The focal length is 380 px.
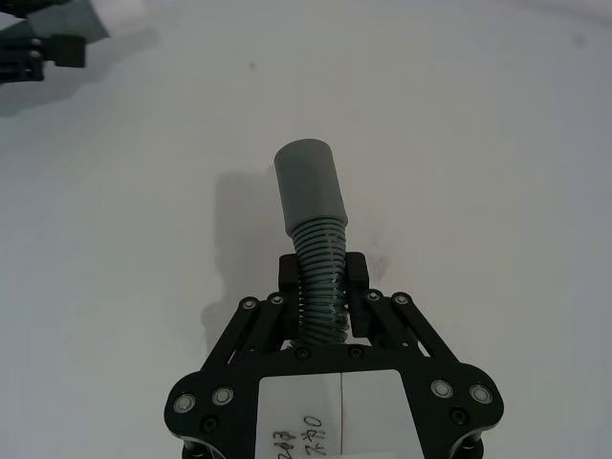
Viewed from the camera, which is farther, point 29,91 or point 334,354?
point 29,91

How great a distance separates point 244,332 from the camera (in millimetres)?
138

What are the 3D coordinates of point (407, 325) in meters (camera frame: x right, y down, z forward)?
(0.037, 0.035, 0.137)

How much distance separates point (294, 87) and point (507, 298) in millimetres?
151

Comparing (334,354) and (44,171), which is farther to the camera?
(44,171)

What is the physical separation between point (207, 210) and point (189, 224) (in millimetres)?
10

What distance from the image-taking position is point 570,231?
0.584 feet

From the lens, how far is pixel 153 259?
0.574 ft

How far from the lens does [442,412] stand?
0.10 metres

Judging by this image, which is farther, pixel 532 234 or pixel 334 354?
pixel 532 234

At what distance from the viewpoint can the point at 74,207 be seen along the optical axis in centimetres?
18.5

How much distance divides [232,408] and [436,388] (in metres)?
0.06

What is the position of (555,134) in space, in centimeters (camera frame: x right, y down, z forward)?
(13.0, -5.0, 19.6)

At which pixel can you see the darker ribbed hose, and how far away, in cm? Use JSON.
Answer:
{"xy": [322, 263], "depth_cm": 15.9}

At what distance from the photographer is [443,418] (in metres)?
0.10

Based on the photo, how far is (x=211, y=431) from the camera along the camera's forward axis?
97 millimetres

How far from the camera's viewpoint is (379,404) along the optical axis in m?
0.10

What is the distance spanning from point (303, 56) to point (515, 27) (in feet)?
0.42
